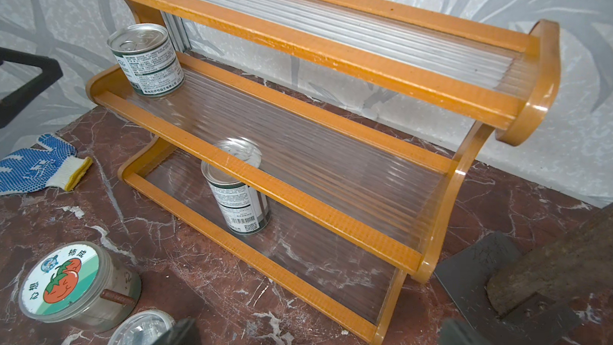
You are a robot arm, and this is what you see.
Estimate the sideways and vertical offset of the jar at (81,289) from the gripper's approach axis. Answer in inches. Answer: left by 10.6 / down by 5.5
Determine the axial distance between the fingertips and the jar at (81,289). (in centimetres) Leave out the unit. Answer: 14.1
